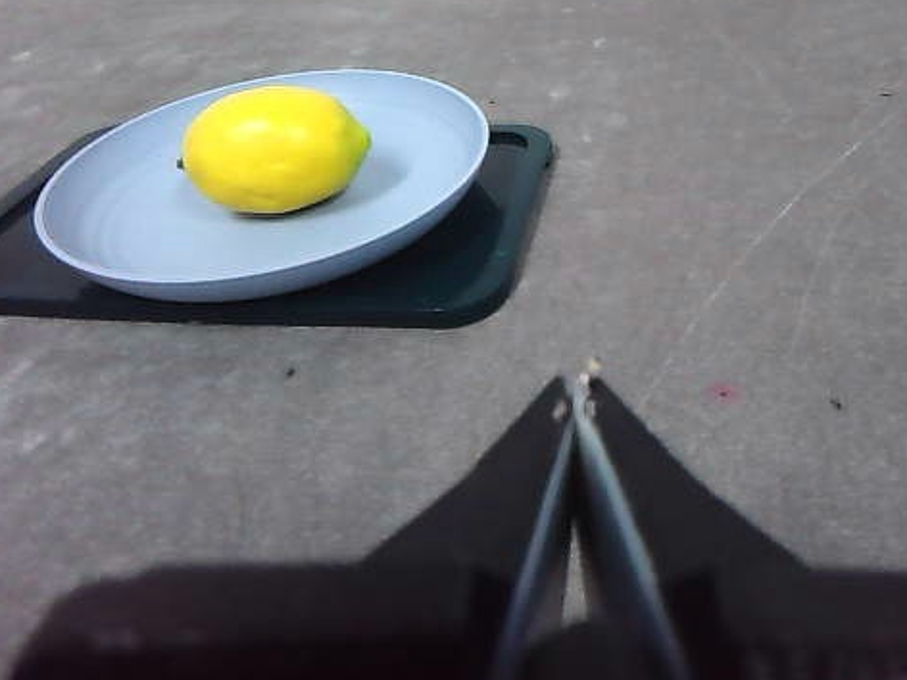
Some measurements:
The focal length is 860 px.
the lemon at pixel (275, 148) z distance from camera: 37.2 centimeters
the lemon at pixel (275, 148) width across: 7.8 centimeters
